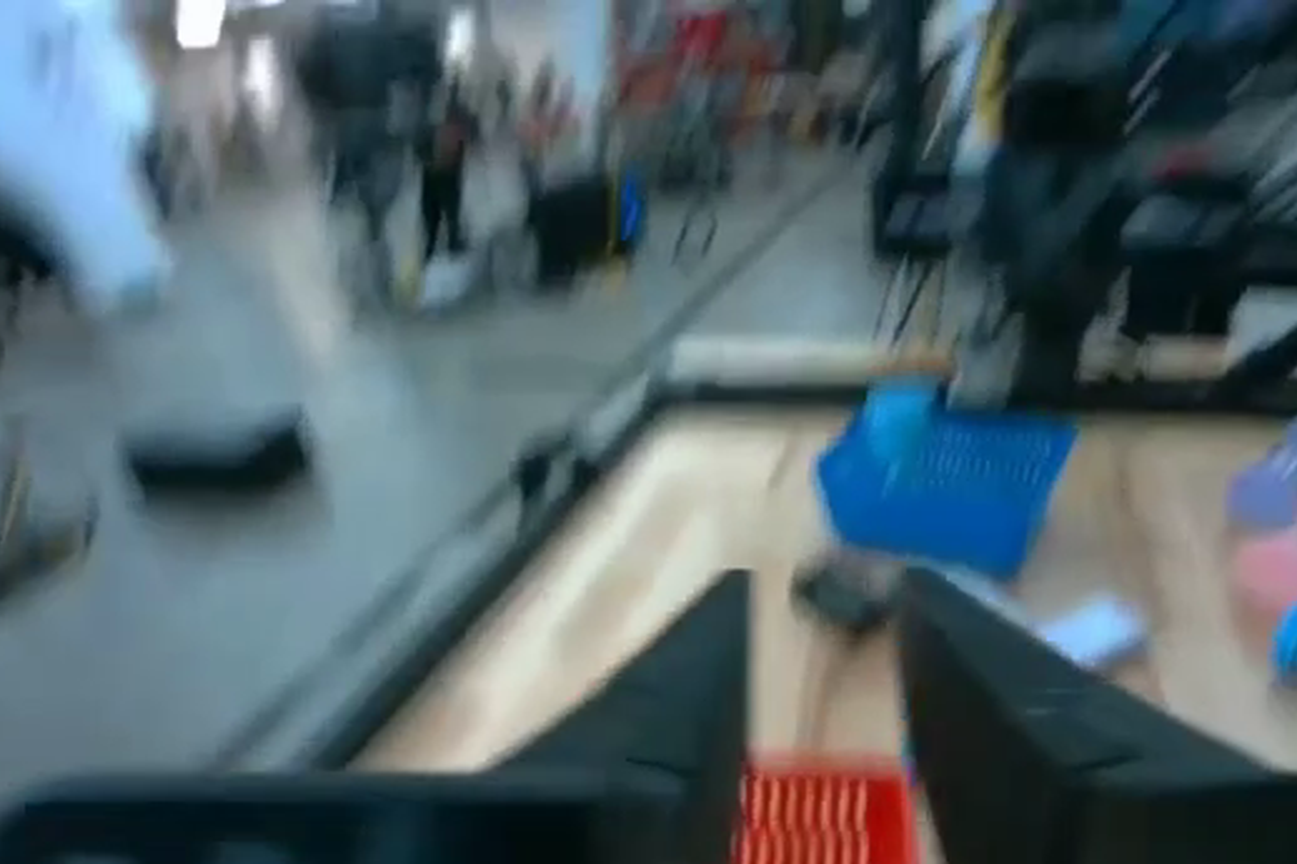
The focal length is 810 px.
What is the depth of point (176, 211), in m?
5.217
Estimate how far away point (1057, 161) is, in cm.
42.8
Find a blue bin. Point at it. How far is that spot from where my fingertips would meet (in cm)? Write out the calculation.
Where the fingertips would meet: pixel (828, 600), depth ≈ 11.0 cm
Blue bin: pixel (950, 504), depth ≈ 51.1 cm
Forward = object depth - fingertip depth = 51.1 - 11.0 = 40.1 cm
Right of the fingertips ≈ 11.4 cm
Down from the fingertips ≈ 1.0 cm
Distance = sqrt(forward^2 + right^2 + down^2) = sqrt(40.1^2 + 11.4^2 + 1.0^2) = 41.7 cm
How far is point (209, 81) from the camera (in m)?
4.937
